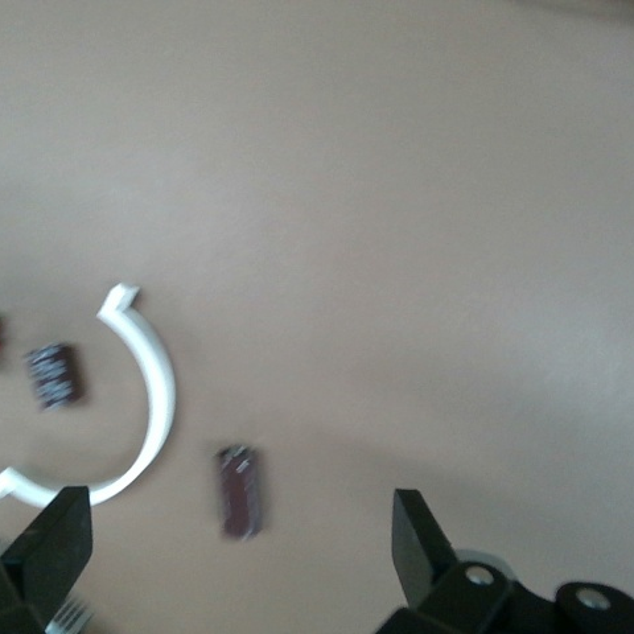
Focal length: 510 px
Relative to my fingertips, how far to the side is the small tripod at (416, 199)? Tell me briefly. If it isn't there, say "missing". missing
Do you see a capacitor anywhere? Yes
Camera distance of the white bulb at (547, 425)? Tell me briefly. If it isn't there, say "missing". missing
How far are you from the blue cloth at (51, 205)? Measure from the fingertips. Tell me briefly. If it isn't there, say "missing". missing
